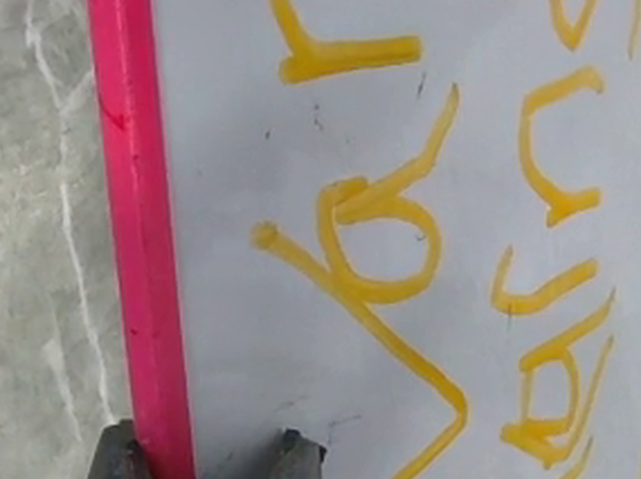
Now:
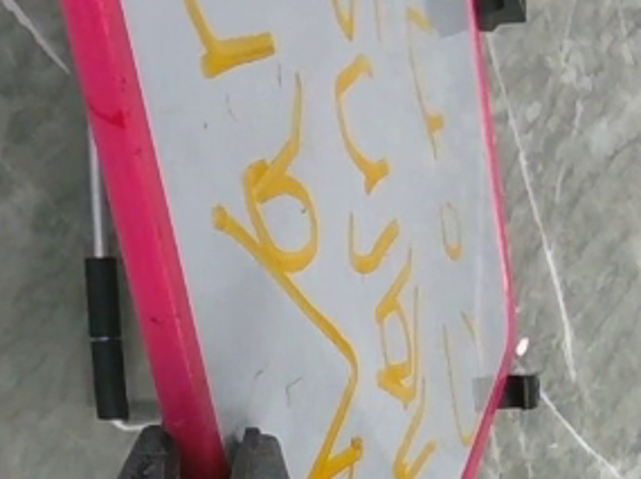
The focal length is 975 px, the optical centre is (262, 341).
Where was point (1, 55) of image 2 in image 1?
hidden
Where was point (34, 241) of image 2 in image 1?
hidden
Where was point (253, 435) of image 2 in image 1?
moved
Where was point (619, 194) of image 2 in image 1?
out of view
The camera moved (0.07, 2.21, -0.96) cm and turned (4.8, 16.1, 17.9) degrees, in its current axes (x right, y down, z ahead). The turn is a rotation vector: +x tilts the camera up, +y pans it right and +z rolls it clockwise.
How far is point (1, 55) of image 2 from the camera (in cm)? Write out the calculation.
In image 1: hidden, so can't triangulate
Depth by eye ≈ 31.0 cm
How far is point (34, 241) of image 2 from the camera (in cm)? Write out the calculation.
In image 1: hidden, so can't triangulate
Depth by eye ≈ 31.7 cm
